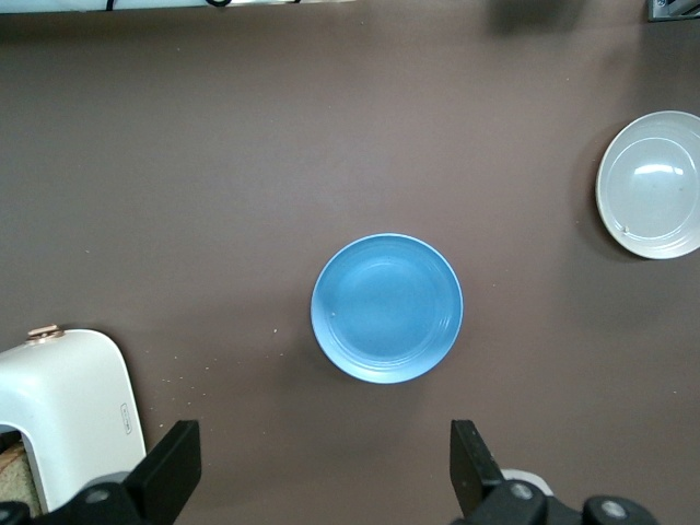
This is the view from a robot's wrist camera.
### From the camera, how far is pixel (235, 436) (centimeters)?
57.3 centimeters

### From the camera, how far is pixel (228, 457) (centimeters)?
57.4 centimeters

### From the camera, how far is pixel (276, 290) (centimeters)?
56.0 centimeters

